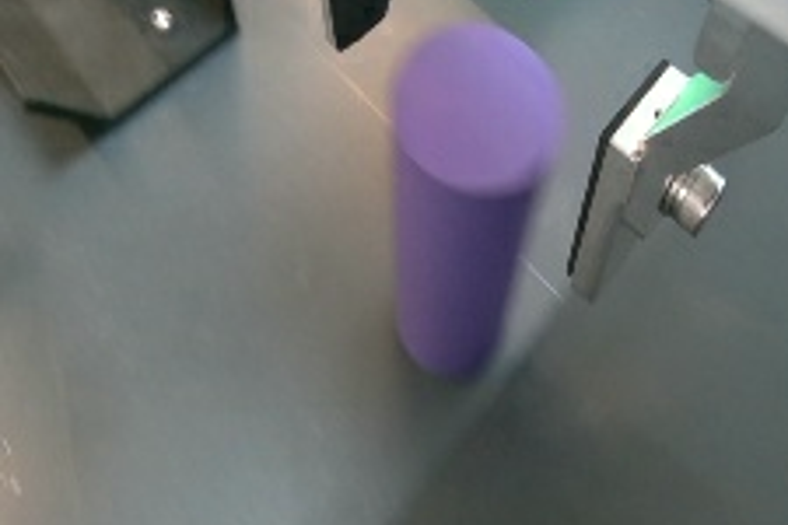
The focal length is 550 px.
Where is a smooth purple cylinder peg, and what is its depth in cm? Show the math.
Position in the image: (478, 113)
Endpoints: (397, 199), (534, 199)
Apparent size = 534 - 397 = 137 px
Actual size: about 4.1 cm
Depth = focal length * actual size / apparent size = 550 * 4.1 / 137 = 16.5 cm
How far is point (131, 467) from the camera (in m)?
0.209
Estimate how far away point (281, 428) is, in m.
0.217
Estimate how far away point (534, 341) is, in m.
0.233
